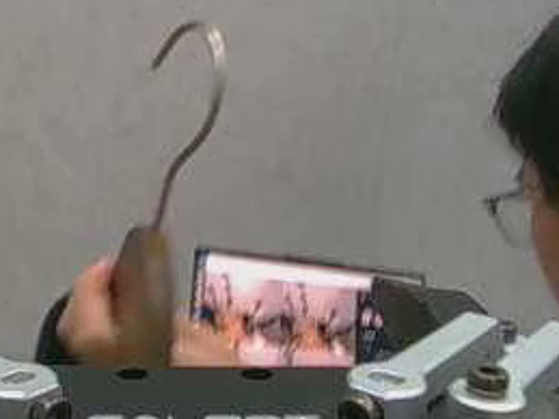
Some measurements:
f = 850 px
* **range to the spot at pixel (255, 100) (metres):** 1.4
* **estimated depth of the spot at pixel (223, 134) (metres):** 1.4
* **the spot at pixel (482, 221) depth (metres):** 1.5
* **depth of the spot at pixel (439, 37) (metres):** 1.4
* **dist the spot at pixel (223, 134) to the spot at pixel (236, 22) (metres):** 0.2
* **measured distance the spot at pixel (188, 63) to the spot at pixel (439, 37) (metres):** 0.4
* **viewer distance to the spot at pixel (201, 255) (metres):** 1.2
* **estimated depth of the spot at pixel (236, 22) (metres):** 1.4
